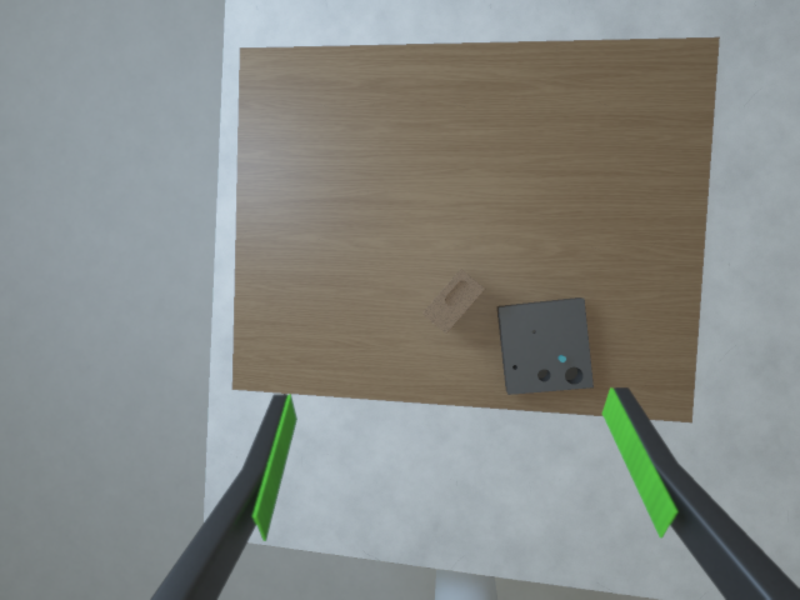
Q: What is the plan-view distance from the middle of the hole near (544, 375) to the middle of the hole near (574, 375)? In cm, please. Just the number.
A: 3
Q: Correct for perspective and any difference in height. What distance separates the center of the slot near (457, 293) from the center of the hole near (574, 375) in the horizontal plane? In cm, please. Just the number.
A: 16
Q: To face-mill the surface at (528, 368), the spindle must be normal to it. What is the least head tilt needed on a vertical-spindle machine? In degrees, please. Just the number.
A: 0
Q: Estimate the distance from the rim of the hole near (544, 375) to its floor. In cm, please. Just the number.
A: 2
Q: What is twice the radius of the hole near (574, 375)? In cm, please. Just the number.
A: 2
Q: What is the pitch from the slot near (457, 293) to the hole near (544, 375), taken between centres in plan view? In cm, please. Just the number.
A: 13
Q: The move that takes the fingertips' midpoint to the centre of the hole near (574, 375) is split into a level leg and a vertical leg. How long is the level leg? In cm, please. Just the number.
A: 15
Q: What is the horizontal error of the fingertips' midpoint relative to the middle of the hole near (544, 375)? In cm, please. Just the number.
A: 12
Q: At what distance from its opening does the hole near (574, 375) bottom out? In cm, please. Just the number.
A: 2
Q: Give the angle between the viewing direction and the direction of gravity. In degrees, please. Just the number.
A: 7
